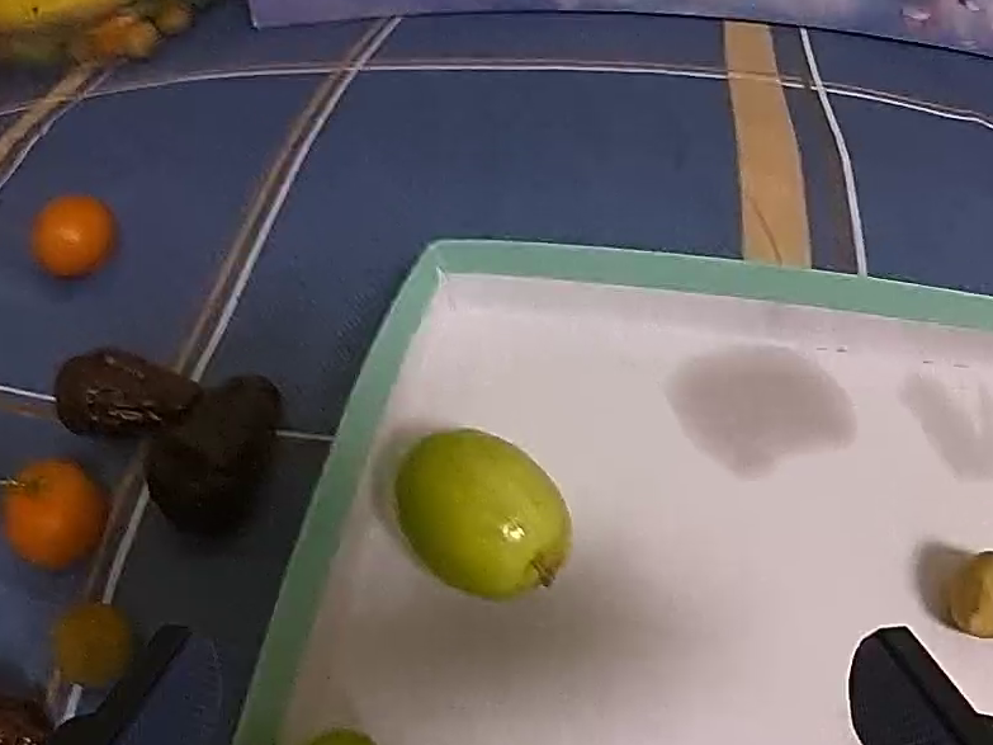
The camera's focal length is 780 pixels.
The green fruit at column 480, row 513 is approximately 4.8 centimeters in width.
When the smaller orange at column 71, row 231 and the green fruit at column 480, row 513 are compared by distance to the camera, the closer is the green fruit.
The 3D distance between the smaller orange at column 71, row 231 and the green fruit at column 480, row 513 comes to 23.7 centimeters.
